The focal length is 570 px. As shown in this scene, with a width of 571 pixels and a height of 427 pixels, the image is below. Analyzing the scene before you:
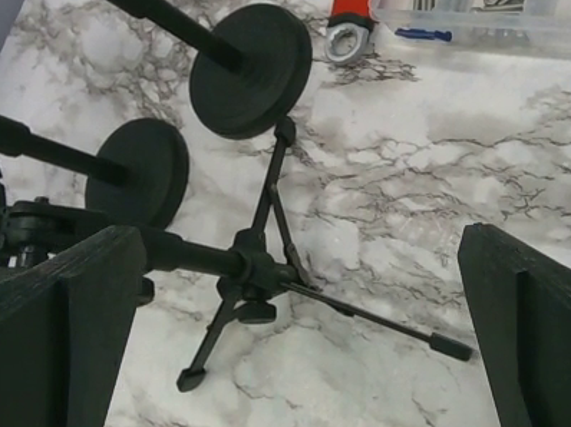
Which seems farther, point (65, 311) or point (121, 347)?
point (121, 347)

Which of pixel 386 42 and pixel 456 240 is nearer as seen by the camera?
pixel 456 240

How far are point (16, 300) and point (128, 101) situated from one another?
1.468ft

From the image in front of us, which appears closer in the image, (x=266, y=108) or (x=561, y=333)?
(x=561, y=333)

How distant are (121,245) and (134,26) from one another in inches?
18.09

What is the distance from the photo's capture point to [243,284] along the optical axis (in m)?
0.31

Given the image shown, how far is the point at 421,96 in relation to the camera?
34.8 centimetres

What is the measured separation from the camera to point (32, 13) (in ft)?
2.18

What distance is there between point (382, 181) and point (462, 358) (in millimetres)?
116

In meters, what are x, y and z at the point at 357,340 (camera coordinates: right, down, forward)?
(0.043, 0.075, 0.339)

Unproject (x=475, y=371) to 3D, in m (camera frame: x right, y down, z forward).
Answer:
(0.100, 0.083, 0.296)

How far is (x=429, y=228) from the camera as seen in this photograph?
0.33m

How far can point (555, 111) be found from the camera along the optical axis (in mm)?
299

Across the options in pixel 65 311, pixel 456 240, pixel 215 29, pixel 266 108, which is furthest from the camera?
pixel 215 29

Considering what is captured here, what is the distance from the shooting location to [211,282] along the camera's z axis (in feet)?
1.36

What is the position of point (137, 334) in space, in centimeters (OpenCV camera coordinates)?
(-11.2, 9.1, 44.5)

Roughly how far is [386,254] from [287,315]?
7.8 cm

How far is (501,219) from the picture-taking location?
0.999 ft

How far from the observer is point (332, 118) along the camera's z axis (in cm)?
38.4

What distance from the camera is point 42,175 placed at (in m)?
0.57

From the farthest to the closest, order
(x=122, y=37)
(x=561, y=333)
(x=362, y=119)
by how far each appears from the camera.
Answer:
(x=122, y=37) → (x=362, y=119) → (x=561, y=333)

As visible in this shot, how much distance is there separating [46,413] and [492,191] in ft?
0.87

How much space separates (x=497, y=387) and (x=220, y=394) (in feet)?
0.95
